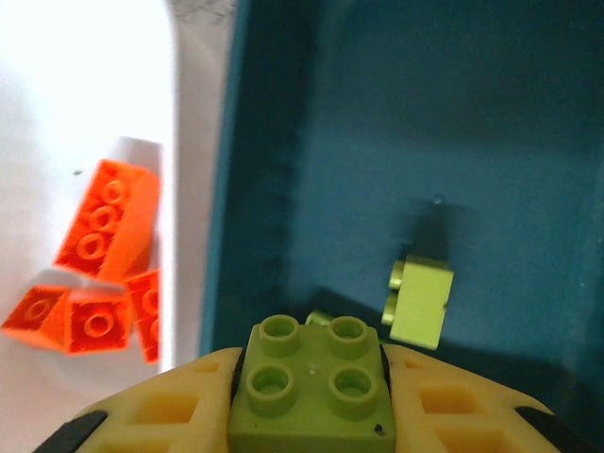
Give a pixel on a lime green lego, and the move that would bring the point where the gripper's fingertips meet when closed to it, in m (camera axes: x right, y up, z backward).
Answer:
[311,381], offset (0.000, 0.006, 0.023)

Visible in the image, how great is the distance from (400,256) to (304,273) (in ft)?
0.161

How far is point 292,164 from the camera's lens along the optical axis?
181 mm

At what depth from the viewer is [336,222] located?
0.186 metres

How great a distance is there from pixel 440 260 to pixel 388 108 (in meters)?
0.077

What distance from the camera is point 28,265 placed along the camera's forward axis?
0.235 m

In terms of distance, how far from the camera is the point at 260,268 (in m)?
0.167

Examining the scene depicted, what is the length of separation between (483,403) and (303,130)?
0.147m

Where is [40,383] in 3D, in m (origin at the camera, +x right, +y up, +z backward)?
(-0.169, -0.101, -0.233)

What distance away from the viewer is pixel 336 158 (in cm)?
18.5

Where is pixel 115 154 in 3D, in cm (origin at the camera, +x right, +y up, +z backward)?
(-11.5, 4.4, -22.2)

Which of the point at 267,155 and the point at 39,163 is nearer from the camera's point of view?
the point at 267,155

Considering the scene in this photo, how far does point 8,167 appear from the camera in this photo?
223 mm

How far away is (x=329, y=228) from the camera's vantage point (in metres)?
0.187

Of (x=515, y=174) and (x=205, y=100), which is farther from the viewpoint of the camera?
(x=205, y=100)

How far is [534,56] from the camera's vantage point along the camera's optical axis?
15.8 centimetres

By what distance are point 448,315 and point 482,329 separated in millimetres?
16

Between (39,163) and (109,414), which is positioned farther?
(39,163)
